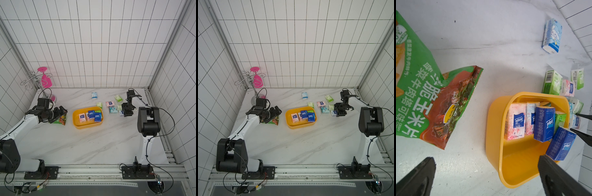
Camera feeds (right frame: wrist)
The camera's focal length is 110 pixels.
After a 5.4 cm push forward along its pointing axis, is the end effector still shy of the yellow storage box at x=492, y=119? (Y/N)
Y.
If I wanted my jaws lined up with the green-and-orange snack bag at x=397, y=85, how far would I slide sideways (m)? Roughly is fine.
0.09 to the left
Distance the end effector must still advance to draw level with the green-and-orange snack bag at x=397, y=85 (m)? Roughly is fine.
0.04
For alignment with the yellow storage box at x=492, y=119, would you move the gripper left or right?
right
